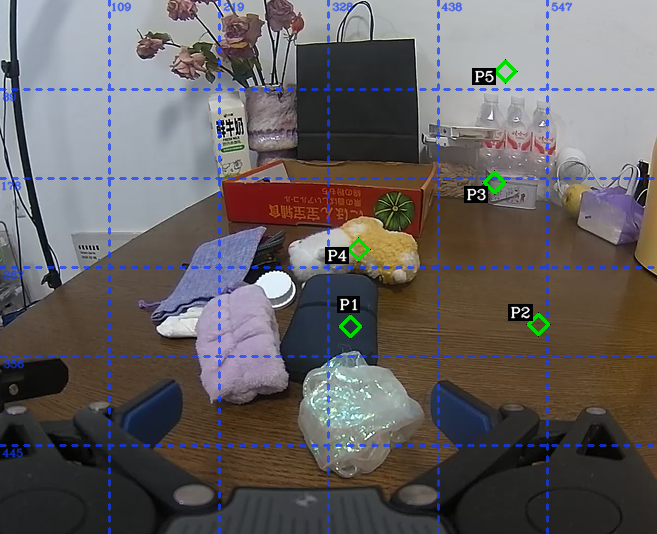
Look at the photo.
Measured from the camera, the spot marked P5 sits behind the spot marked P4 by 29 centimetres.
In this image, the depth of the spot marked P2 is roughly 32 centimetres.
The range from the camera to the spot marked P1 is 29 centimetres.
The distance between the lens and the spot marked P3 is 68 centimetres.
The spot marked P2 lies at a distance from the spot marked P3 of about 43 centimetres.
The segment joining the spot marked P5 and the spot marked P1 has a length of 72 centimetres.
